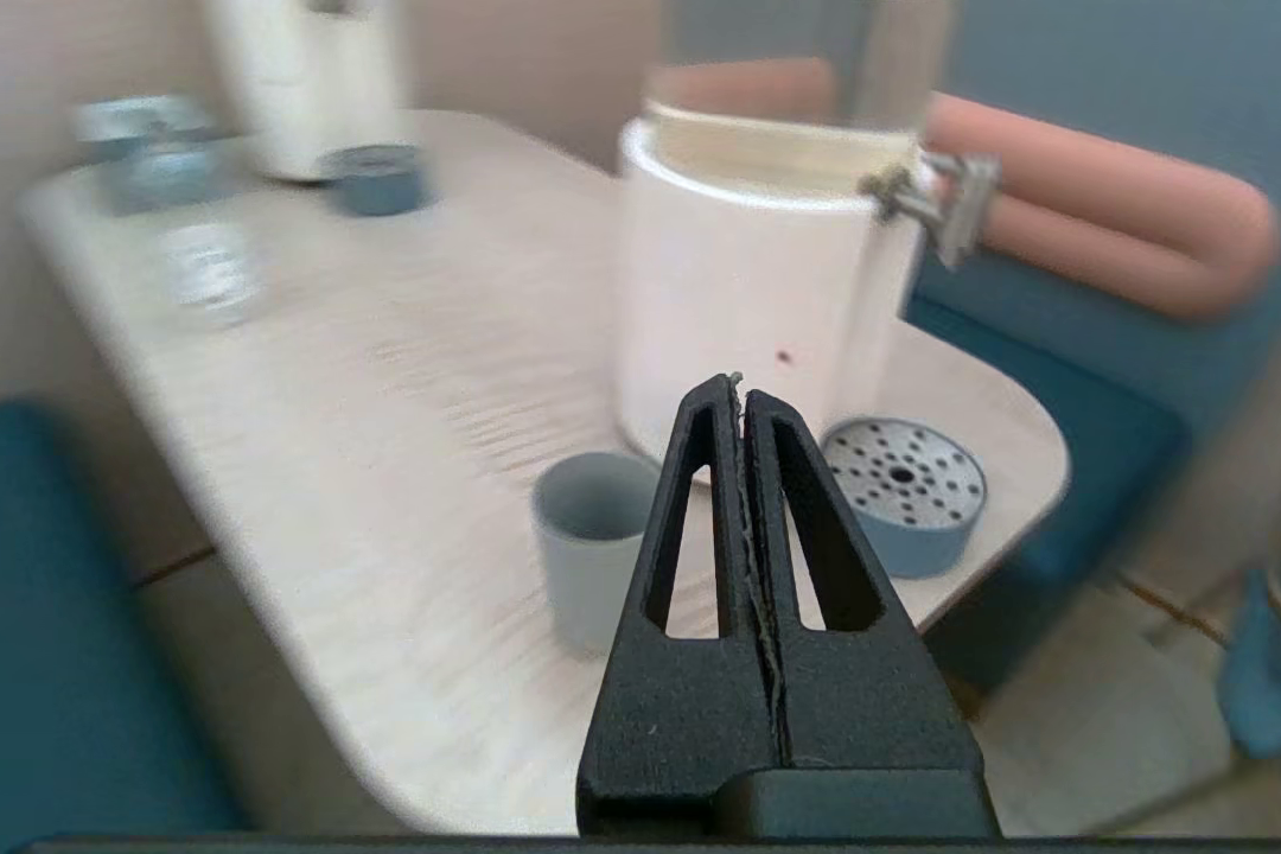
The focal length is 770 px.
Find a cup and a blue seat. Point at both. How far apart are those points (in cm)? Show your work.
Cup: pixel (594, 490), depth ≈ 47.5 cm
Blue seat: pixel (51, 737), depth ≈ 73.5 cm
Difference in the image plane ≈ 60.2 cm
Depth difference = 73.5 − 47.5 = 26.0 cm
Total distance = √(difference in the image plane² + depth difference²) = √(60.2² + 26.0²) = 65.6 cm
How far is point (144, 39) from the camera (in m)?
1.04
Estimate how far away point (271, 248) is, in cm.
94.1
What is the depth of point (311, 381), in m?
0.73
